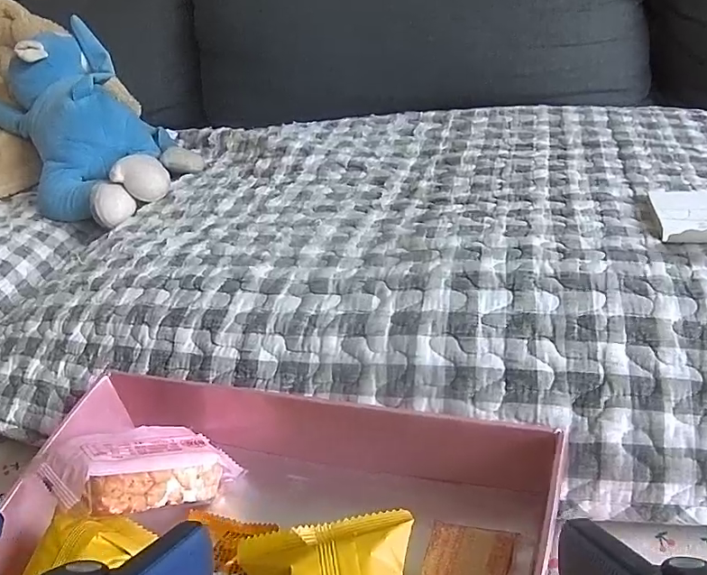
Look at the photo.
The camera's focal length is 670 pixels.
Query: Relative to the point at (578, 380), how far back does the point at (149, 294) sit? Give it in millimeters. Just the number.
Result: 133
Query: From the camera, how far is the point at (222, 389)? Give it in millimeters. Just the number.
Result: 329
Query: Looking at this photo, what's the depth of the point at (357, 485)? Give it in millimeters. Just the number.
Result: 316
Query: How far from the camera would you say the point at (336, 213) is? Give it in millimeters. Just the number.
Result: 519
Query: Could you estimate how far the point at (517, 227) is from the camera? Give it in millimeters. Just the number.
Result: 426
